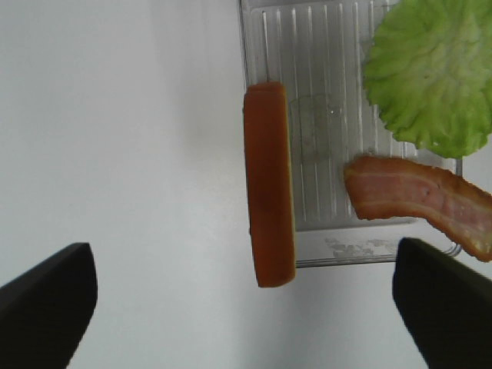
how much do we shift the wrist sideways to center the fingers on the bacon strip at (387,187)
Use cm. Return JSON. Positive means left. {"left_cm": -11.1}
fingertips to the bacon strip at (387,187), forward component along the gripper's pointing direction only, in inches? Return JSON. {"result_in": 6.4}
